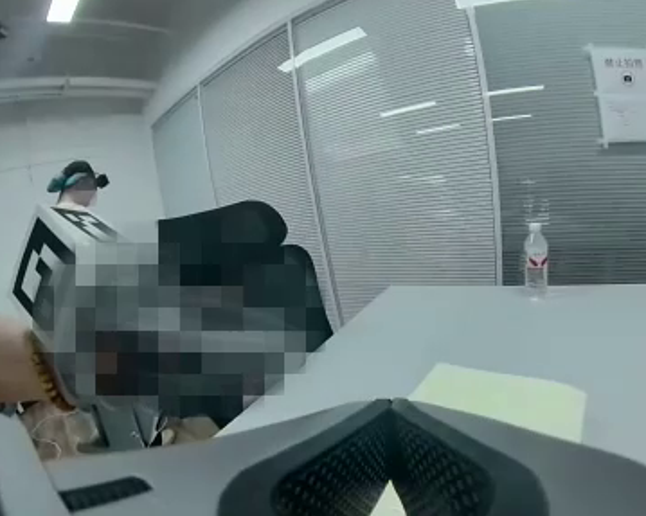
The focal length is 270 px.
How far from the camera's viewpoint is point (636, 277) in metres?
0.757

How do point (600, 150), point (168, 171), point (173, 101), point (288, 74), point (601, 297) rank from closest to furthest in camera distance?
point (601, 297), point (600, 150), point (288, 74), point (173, 101), point (168, 171)

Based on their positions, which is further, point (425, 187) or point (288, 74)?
point (288, 74)

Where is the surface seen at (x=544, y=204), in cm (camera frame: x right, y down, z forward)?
(99.6, -26.9, 98.4)

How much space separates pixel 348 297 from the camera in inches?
69.77

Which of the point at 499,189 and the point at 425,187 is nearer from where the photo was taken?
the point at 499,189

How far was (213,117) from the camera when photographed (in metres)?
2.167

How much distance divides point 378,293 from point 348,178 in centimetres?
71.1

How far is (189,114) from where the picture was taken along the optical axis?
2362mm

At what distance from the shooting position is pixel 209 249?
0.657m

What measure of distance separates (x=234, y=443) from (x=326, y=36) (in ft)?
6.352

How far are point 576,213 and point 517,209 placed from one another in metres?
0.286

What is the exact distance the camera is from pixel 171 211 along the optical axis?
290.3 centimetres

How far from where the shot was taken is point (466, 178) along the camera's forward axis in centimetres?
117.2

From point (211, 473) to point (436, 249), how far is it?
1436 mm

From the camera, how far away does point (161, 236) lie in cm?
57.7

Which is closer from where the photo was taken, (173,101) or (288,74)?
(288,74)

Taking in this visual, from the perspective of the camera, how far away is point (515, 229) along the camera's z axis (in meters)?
1.090

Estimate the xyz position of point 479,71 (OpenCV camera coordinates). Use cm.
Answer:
(67.9, -90.2, 100.7)

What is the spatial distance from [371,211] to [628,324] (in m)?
1.298

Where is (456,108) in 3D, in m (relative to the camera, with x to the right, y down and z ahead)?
(0.603, -0.735, 1.123)

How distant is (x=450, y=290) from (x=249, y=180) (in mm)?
1700

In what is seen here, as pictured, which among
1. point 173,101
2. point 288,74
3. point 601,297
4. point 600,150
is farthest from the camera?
point 173,101
